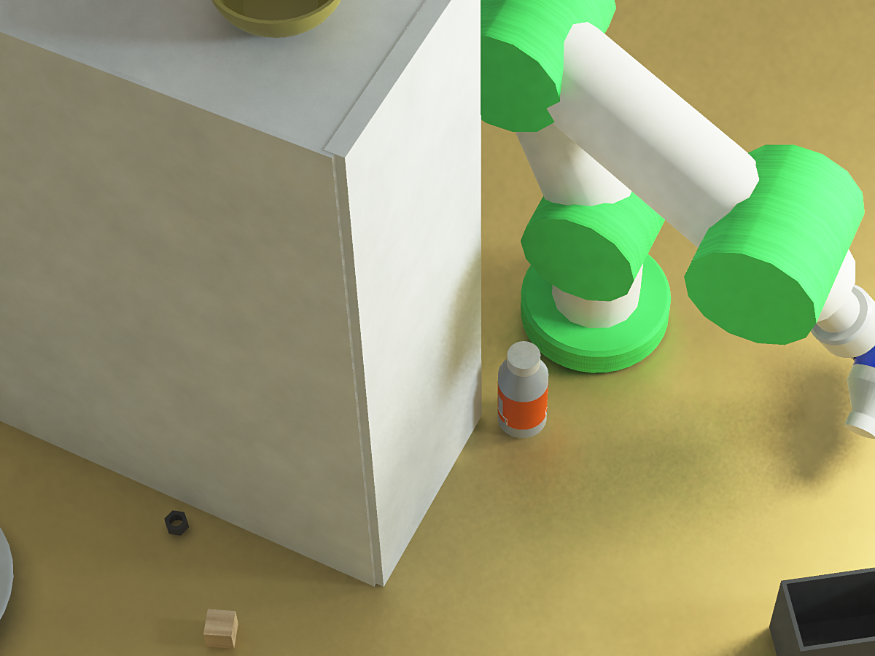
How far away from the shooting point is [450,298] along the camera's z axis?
1.648 metres

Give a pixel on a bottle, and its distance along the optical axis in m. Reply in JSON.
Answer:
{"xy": [522, 391], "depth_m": 1.815}

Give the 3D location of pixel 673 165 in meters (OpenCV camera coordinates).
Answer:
(0.188, -0.129, 1.594)

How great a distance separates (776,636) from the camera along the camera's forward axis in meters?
1.738

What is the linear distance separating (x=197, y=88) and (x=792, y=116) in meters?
0.928

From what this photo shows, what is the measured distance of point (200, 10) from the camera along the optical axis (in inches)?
54.14

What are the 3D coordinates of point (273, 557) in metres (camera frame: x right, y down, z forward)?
(-0.148, 0.208, 1.810)

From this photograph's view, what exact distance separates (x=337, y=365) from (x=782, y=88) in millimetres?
800

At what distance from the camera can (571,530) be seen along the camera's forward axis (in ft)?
5.970

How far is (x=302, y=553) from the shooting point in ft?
5.934

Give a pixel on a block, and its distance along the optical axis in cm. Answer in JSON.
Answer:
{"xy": [220, 628], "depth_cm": 174.4}

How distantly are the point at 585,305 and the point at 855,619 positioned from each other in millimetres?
377

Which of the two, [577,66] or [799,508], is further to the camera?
[799,508]

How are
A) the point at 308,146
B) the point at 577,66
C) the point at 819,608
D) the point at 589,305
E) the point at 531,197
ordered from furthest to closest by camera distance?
the point at 531,197 > the point at 589,305 > the point at 819,608 > the point at 577,66 > the point at 308,146

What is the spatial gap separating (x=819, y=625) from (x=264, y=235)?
660 millimetres

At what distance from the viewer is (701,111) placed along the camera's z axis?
2.100m

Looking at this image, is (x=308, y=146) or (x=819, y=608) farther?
(x=819, y=608)

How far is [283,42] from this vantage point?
1.357 metres

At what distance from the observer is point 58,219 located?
1.536m
